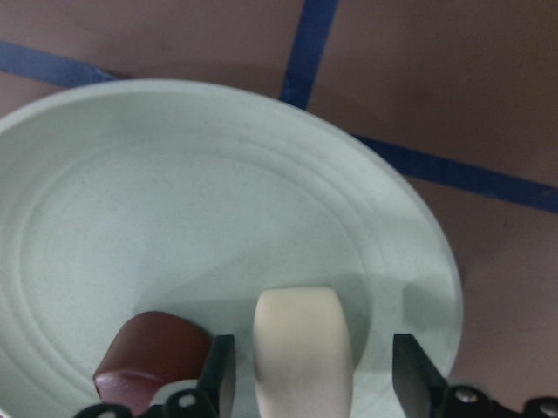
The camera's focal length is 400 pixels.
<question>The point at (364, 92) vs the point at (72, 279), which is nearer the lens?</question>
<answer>The point at (364, 92)</answer>
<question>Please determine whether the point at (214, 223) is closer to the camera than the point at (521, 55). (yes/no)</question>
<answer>No</answer>
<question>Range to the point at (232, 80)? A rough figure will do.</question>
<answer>About 13 cm</answer>
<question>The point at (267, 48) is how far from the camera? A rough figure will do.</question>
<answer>About 13 cm</answer>
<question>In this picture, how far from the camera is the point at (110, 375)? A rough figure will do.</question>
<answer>About 15 cm</answer>
